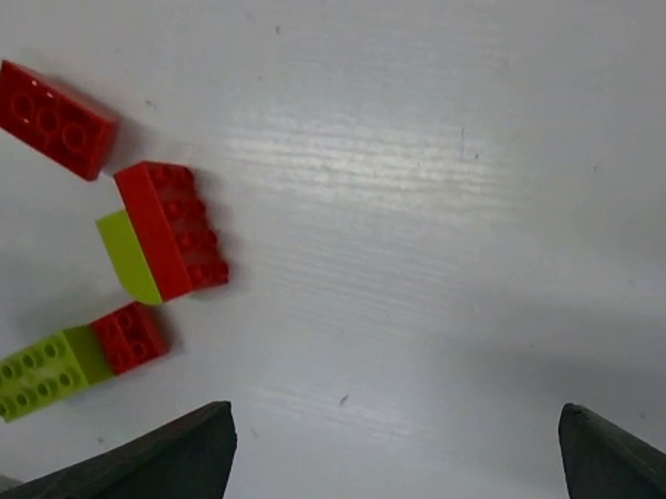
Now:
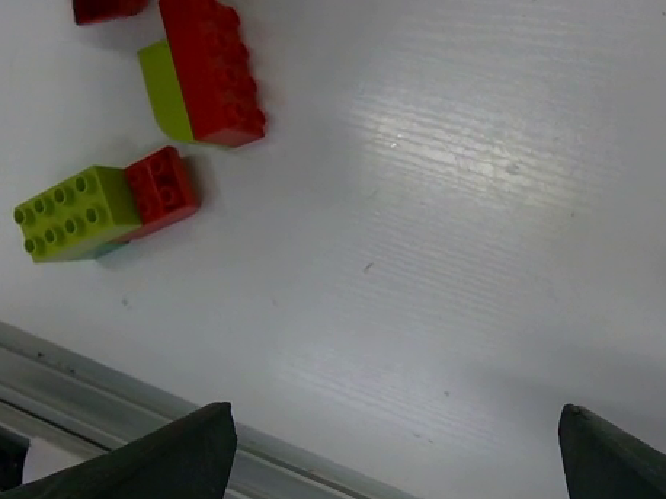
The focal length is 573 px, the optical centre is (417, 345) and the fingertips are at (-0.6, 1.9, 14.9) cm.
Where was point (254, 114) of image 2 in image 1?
[218, 268]
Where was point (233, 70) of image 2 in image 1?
[194, 232]
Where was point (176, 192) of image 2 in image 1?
[147, 345]
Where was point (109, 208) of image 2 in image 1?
[82, 370]
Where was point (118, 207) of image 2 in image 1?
[90, 365]
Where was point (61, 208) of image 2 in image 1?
[31, 372]
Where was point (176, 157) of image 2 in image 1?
[143, 311]
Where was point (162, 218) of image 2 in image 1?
[134, 368]
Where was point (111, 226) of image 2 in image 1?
[84, 386]
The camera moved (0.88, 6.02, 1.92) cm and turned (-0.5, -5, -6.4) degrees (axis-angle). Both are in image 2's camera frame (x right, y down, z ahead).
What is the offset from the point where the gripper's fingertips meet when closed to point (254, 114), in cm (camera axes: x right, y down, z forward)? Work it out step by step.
Same point in image 1: (218, 268)
Lens distortion: small
Without the rotation = (218, 268) rotated by (0.5, 5, 6.4) degrees = (282, 246)
Disparity in y = 246 - 114 = 132 px
Pixels from centre = 246 - 345 = -99 px
Depth = (focal length * move down - pixels from centre * move ahead) / disparity = (573 * 6.02 - (-99) * 1.92) / 132 = (3449.46 - (-190.08)) / 132 = 3639.54 / 132 = 27.6 cm
Right of the camera = (x - centre x) * depth / focal length = (254 - 417) * 27.6 / 573 = -7.9 cm
Down from the camera = (y - centre y) * depth / focal length = (114 - 345) * 27.6 / 573 = -11.1 cm
Offset = (right, down, depth) - fingertips = (-7.9, -11.1, 27.6) - (-0.6, 1.9, 14.9) = (-7.3, -13.0, 12.7) cm
Would closing now pinch that exact spot? no
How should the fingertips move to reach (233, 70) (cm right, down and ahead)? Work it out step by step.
Same point in image 1: (194, 232)
Lens distortion: small
Without the rotation = (194, 232) rotated by (0.5, 5, 6.4) degrees = (263, 209)
Disparity in y = 209 - 70 = 139 px
Pixels from centre = 209 - 345 = -136 px
Depth = (focal length * move down - pixels from centre * move ahead) / disparity = (573 * 6.02 - (-136) * 1.92) / 139 = (3449.46 - (-261.12)) / 139 = 3710.58 / 139 = 26.7 cm
Right of the camera ~ -8.7 cm
Down from the camera ~ -12.9 cm
Offset = (right, down, depth) - fingertips = (-8.7, -12.9, 26.7) - (-0.6, 1.9, 14.9) = (-8.1, -14.8, 11.8) cm
Would closing now pinch that exact spot? no
